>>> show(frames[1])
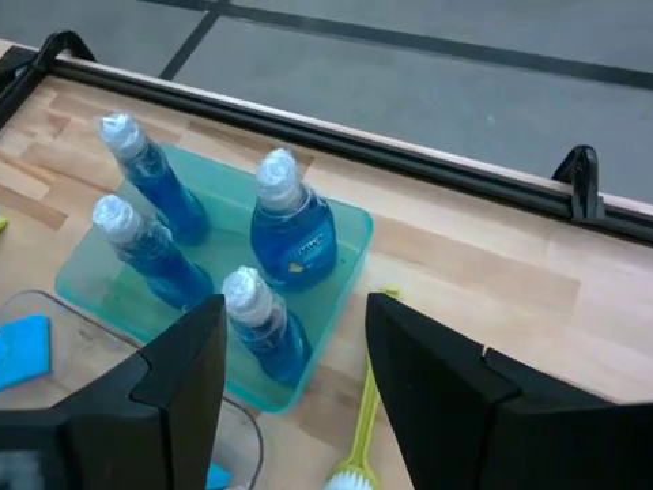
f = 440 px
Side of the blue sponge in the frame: left.
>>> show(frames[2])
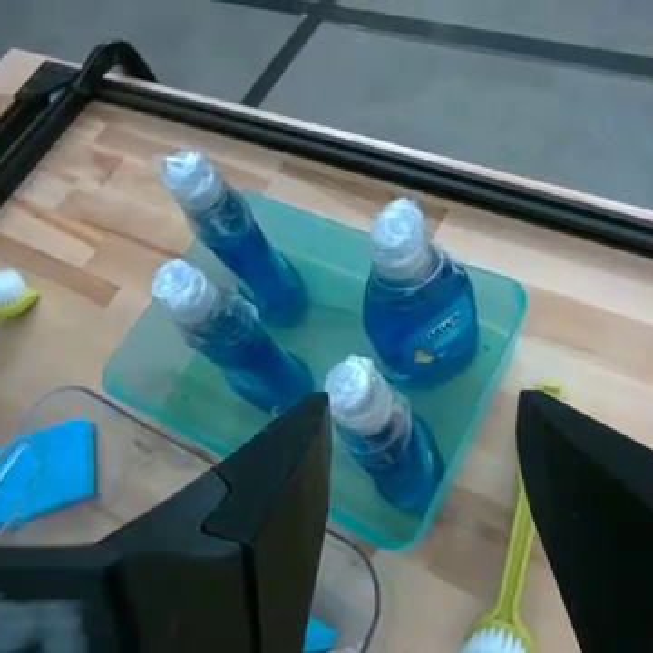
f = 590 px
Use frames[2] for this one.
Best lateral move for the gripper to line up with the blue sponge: left.
